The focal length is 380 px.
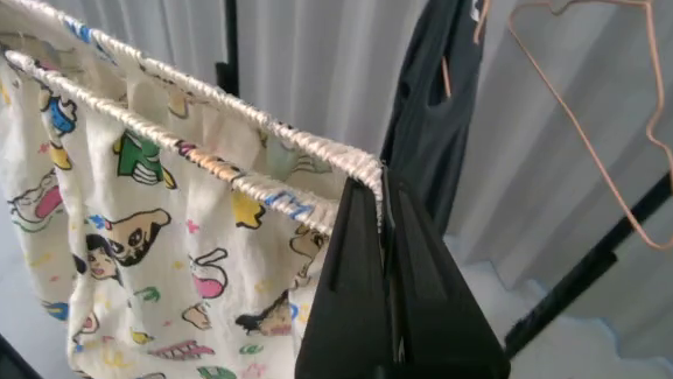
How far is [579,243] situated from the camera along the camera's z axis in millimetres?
1171

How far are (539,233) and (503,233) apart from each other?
0.388ft

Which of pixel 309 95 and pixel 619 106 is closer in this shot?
pixel 619 106

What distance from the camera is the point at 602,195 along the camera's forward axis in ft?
3.45

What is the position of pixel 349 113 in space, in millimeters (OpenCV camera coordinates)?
(49, -285, 1405)

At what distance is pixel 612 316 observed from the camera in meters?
1.24

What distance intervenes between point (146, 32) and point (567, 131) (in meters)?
1.78

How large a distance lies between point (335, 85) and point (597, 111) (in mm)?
833

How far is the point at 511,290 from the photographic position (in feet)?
4.39

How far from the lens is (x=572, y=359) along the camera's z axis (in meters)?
1.20

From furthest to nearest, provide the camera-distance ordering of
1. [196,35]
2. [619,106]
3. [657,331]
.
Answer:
[196,35], [657,331], [619,106]

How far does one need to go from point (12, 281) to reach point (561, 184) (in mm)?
1646

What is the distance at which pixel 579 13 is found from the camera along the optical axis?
85.7 cm

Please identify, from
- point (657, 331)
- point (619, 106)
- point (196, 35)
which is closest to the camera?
point (619, 106)

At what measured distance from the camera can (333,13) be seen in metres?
1.23

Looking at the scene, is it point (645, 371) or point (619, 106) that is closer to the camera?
point (619, 106)

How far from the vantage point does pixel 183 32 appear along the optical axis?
1.61 m

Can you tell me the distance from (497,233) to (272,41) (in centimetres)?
107.2

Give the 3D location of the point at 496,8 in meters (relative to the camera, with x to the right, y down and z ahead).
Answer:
(0.410, -0.464, 0.946)

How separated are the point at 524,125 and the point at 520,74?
0.15m

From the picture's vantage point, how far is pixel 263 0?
1.33m

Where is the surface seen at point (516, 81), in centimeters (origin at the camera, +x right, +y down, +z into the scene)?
(49.5, -29.9, 101.8)

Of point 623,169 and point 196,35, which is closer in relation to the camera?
point 623,169
